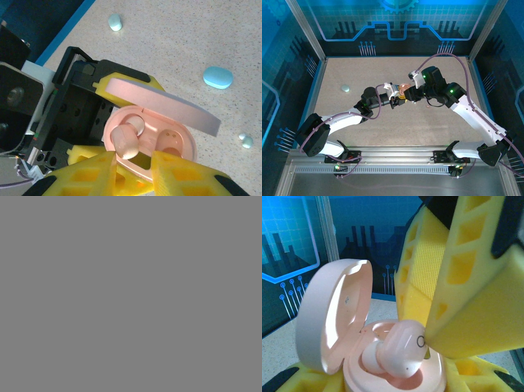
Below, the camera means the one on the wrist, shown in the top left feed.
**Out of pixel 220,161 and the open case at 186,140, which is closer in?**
open case at 186,140

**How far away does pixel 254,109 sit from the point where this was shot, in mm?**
317

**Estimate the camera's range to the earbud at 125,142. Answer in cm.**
8.9

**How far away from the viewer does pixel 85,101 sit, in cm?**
13.3

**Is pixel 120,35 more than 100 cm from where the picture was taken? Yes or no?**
No.

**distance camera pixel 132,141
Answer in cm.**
9.0

